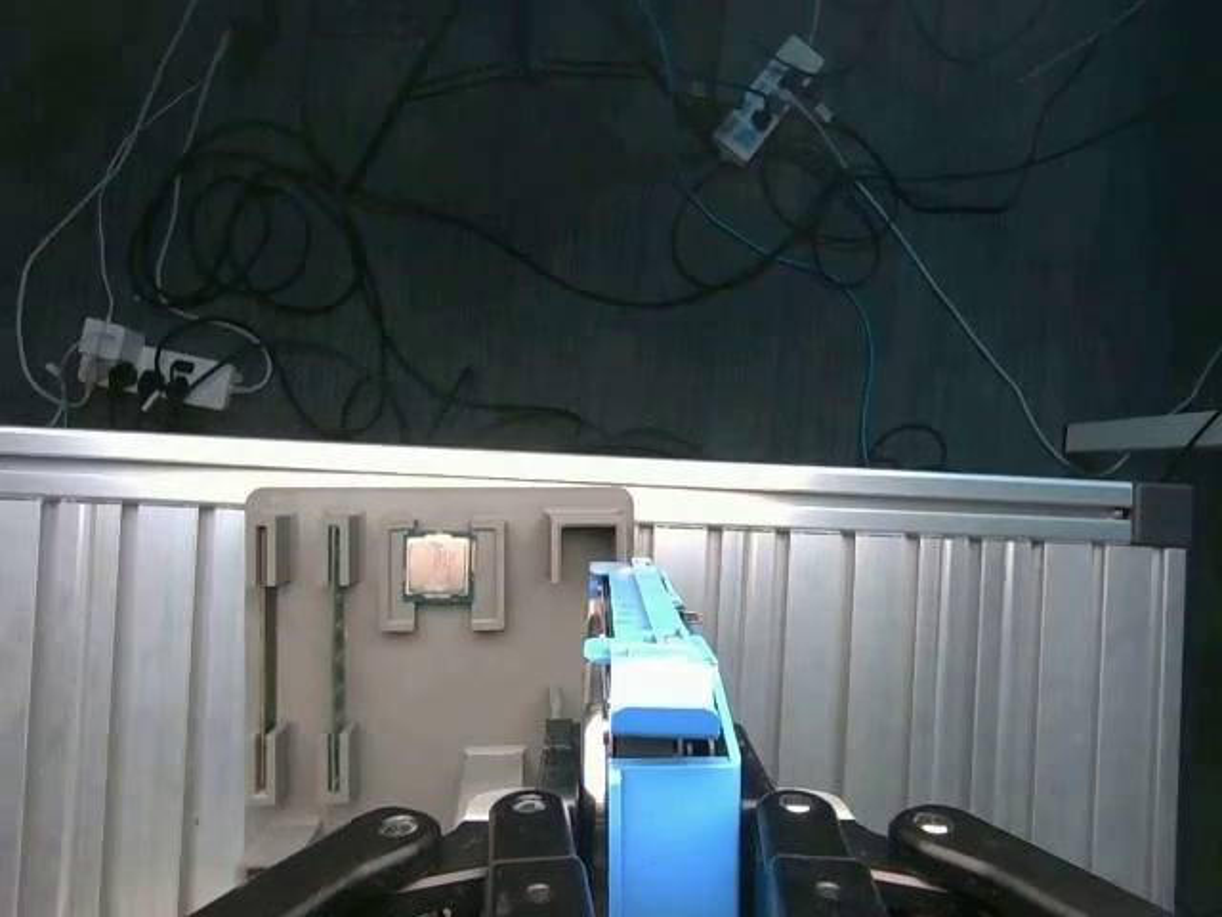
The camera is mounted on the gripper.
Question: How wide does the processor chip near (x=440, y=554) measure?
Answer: 3.5 cm

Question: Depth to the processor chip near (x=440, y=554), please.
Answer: 39.8 cm

